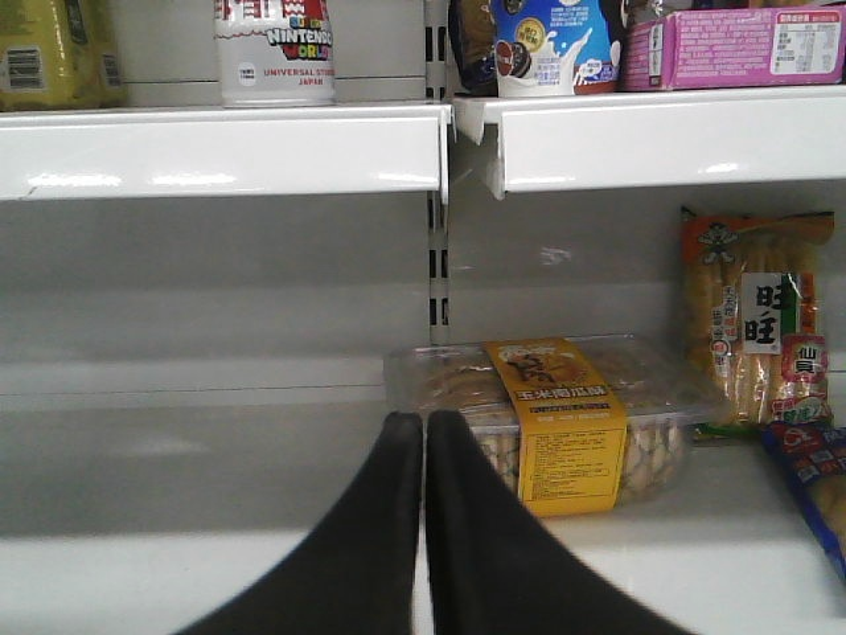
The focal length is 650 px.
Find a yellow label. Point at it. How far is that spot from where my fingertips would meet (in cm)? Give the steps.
Where the fingertips would meet: at (426, 459), depth ~ 12.0 cm
Yellow label: at (555, 423), depth ~ 43.3 cm
Forward = object depth - fingertip depth = 43.3 - 12.0 = 31.3 cm
Right of the fingertips ~ 8.6 cm
Down from the fingertips ~ 5.4 cm
Straight-line distance = sqrt(forward**2 + right**2 + down**2) = sqrt(31.3**2 + 8.6**2 + 5.4**2) = 32.9 cm
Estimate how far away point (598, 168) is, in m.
0.221
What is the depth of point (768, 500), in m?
0.490
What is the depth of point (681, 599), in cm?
39.9
